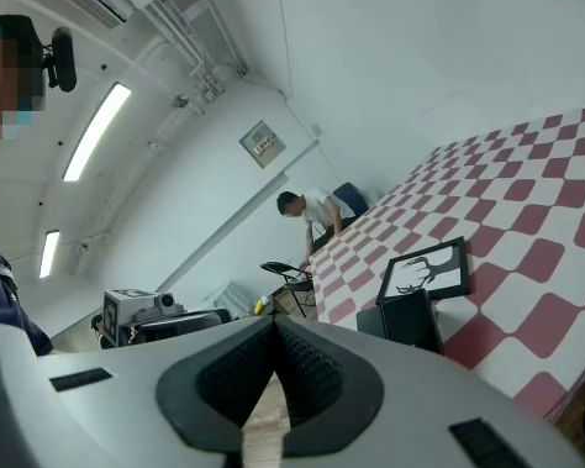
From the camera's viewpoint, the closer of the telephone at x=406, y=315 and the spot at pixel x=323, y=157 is the telephone at x=406, y=315.
